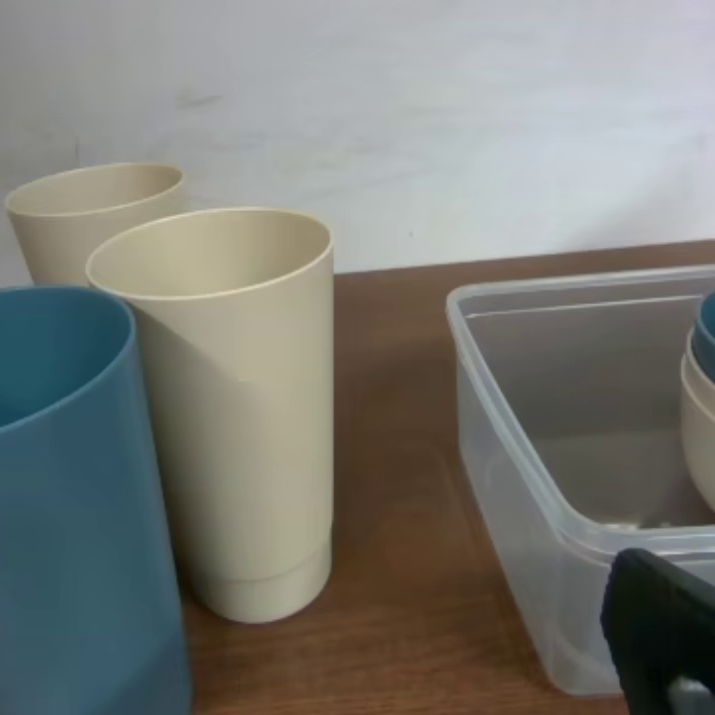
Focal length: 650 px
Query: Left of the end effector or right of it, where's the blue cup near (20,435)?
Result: Hmm, left.
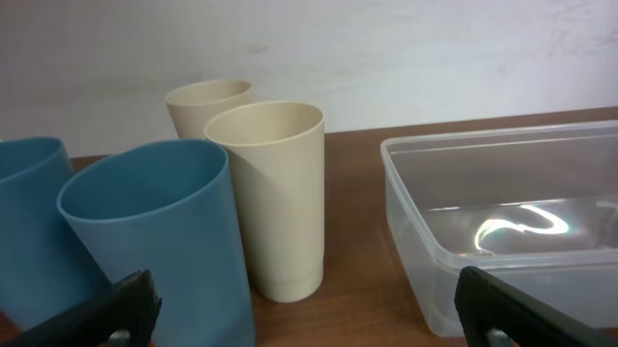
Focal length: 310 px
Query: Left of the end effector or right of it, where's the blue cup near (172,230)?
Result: Hmm, left.
